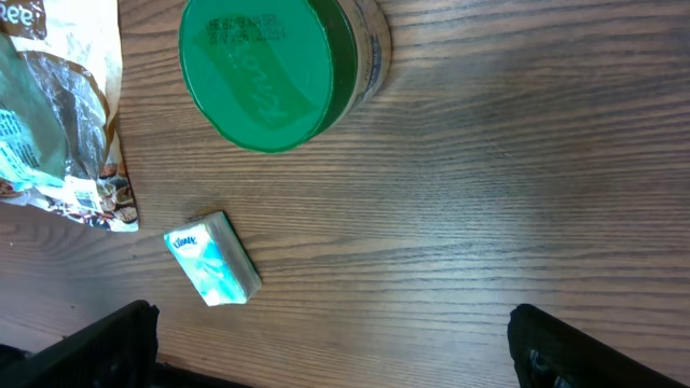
* **distance camera to the surface at <88, 217>:** 311 mm
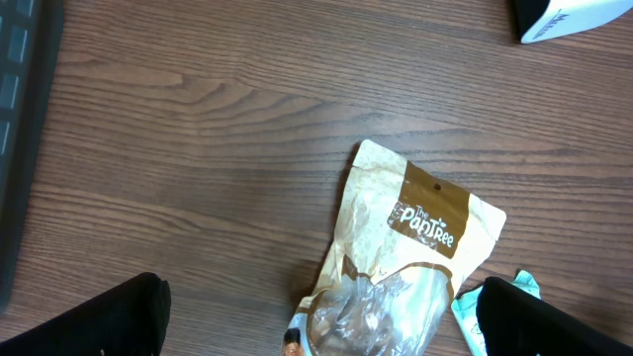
* **distance camera to the surface at <90, 330>:** 67 mm
